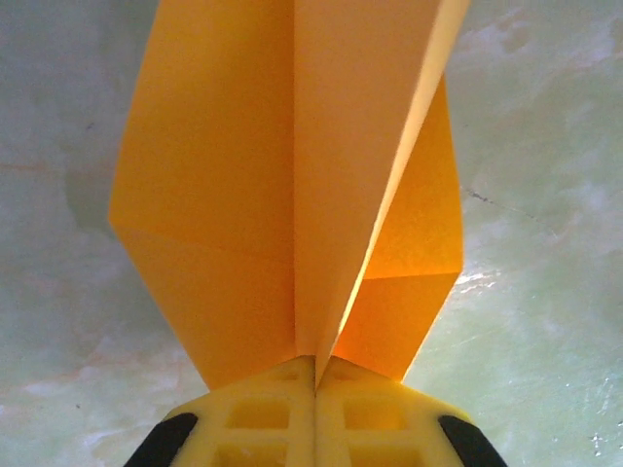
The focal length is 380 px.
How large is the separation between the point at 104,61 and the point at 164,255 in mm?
48

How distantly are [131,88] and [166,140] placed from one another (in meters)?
0.021

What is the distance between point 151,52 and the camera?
0.270ft

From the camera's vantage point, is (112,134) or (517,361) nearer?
(112,134)

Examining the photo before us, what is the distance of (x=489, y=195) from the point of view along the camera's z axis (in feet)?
0.347

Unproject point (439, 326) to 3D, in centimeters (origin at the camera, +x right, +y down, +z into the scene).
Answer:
(3.9, 2.8, 11.6)

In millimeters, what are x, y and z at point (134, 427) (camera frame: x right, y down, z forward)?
(-54, 59, 116)

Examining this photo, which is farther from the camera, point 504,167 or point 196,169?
point 504,167

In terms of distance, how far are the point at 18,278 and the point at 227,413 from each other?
0.245 feet

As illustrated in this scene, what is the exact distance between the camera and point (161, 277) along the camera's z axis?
0.087 meters

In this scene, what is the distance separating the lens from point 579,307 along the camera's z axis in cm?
11.8

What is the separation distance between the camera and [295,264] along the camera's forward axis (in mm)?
84

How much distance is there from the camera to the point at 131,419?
4.52 inches

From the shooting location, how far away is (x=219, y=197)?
3.23 inches

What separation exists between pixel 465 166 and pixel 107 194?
0.094 meters

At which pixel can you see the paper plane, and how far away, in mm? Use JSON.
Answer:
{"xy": [293, 185], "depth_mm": 82}

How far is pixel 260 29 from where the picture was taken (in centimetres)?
8.2
